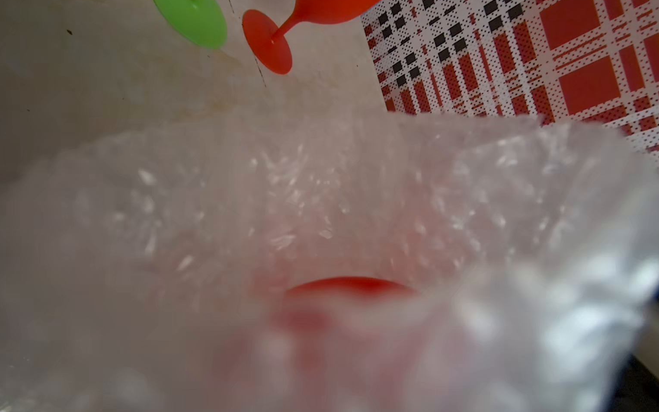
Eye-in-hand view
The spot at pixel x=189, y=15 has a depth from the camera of 30.2 centimeters.
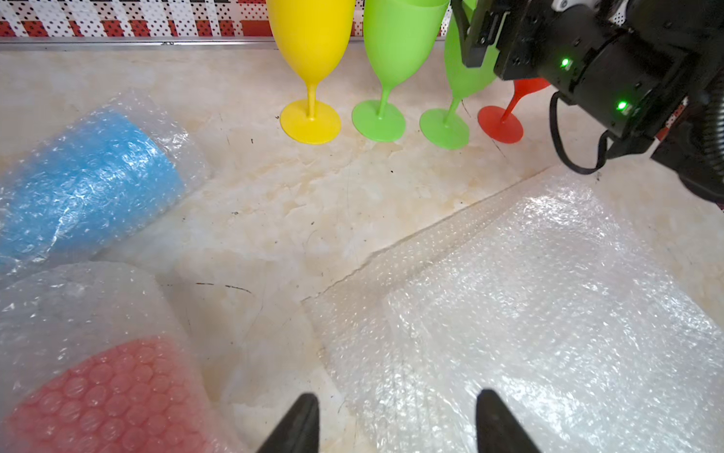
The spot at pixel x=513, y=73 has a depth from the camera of 27.2 centimeters.
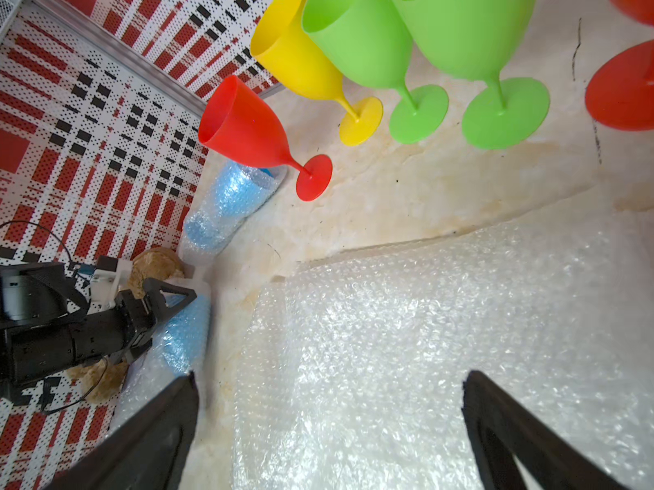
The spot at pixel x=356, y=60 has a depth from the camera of 24.2 centimeters.
